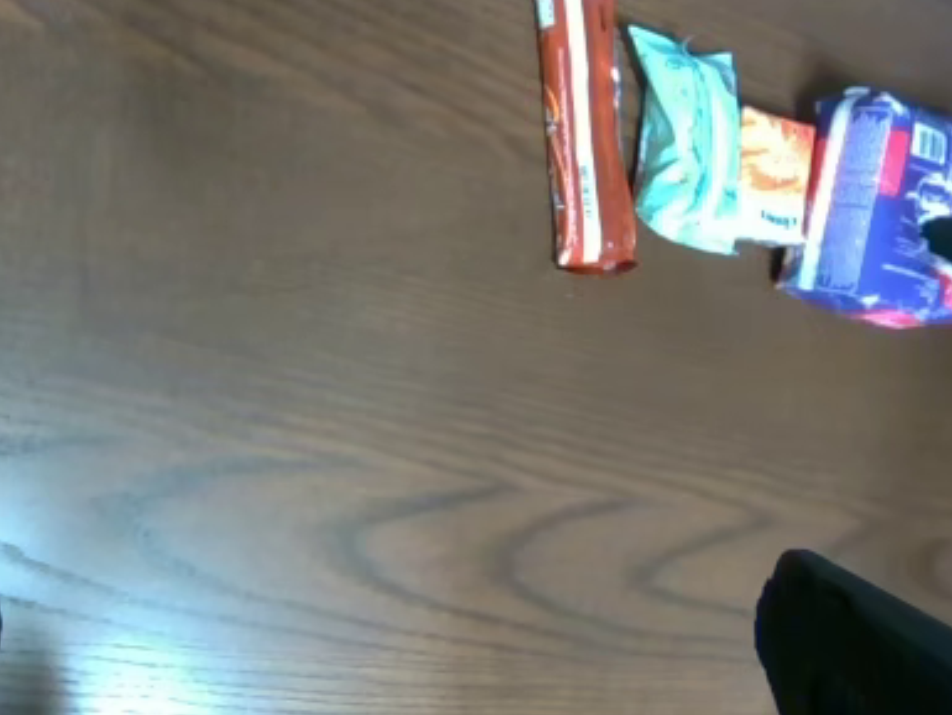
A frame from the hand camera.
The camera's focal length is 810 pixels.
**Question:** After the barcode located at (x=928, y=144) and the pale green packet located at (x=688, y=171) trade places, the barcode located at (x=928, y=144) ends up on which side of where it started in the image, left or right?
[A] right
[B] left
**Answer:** [B]

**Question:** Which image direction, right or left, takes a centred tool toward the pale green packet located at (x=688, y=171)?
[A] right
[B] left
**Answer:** [A]

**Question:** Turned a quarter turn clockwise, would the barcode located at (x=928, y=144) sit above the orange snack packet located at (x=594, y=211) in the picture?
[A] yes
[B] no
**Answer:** [B]

